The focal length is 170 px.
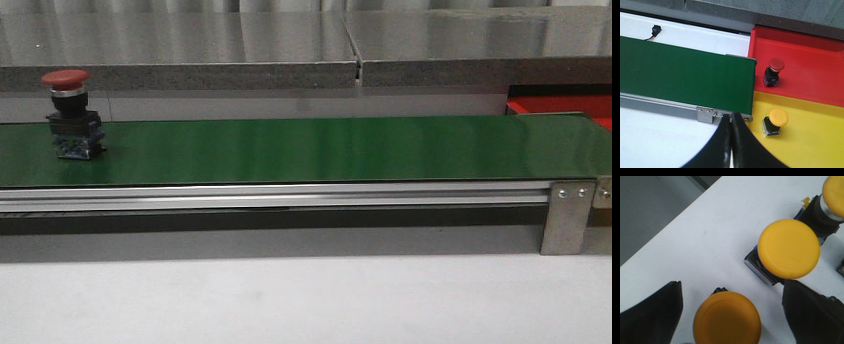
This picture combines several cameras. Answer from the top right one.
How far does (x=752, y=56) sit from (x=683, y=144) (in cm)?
28.2

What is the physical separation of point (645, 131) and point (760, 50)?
382mm

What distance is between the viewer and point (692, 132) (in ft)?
1.231

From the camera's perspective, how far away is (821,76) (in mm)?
505

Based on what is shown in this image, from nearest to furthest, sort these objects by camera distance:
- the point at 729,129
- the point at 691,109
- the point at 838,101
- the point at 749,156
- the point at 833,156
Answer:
the point at 749,156, the point at 729,129, the point at 691,109, the point at 833,156, the point at 838,101

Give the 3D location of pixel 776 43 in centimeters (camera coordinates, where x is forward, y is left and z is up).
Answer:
(56.9, -15.0, 12.1)

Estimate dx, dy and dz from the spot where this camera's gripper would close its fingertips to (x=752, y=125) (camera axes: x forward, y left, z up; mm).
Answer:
(282, -48, -74)

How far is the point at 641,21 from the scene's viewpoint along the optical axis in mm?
564

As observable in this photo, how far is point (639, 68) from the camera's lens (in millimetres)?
375

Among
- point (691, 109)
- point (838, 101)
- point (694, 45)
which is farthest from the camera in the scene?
point (694, 45)

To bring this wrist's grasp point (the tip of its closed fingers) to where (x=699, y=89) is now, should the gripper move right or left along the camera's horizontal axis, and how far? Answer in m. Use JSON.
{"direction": "left", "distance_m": 0.070}

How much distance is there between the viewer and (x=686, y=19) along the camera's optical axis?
0.573 meters

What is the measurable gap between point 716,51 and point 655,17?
247mm

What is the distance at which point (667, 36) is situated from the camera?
538 mm

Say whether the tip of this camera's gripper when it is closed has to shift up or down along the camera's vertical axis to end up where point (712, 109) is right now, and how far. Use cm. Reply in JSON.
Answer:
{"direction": "down", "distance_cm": 2.5}

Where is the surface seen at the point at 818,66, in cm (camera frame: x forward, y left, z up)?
(52.8, -26.6, 4.2)

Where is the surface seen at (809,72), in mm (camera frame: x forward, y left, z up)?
(509, -231, 22)

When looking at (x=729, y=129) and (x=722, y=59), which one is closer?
(x=729, y=129)

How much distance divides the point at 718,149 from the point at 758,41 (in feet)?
1.724

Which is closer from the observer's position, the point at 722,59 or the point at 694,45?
the point at 722,59

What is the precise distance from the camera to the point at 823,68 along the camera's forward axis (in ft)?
1.715

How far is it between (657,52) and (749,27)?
0.300 m

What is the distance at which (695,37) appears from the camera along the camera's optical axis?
549 millimetres

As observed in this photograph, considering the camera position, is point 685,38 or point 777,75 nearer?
point 777,75

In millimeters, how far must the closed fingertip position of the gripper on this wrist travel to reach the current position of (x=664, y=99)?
258

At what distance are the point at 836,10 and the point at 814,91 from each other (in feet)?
0.951

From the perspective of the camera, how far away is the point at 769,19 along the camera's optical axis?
0.512 m
